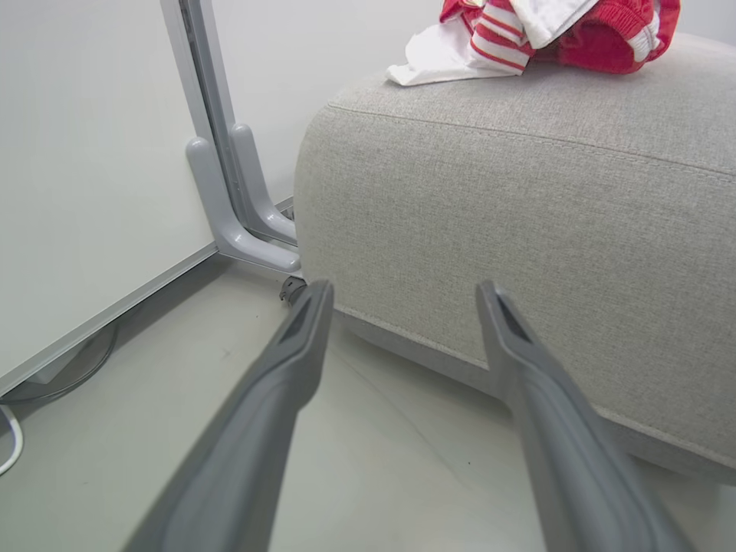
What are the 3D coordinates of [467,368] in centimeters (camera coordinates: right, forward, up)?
(10.4, 38.5, -9.7)

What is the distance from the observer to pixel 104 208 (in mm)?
483

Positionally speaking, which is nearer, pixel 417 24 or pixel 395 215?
pixel 395 215

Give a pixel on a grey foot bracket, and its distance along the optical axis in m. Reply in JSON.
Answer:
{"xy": [231, 215], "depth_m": 0.643}

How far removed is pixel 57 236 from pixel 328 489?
0.41 meters

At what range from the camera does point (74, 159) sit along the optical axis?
0.44 meters

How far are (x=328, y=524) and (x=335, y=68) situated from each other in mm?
761

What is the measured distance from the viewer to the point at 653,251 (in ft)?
0.73

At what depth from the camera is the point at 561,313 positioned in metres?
0.28

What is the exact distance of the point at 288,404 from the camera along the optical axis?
79 mm

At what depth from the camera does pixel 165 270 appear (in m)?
0.58

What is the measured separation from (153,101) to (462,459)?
57.1 cm

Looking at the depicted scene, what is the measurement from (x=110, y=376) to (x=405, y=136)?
0.51 meters

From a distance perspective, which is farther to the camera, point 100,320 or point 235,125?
point 235,125

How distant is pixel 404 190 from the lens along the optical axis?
0.31m

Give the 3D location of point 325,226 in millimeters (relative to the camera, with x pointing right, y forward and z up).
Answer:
(-42, 385, 50)

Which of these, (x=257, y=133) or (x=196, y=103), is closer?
(x=196, y=103)

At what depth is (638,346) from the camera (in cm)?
25.4
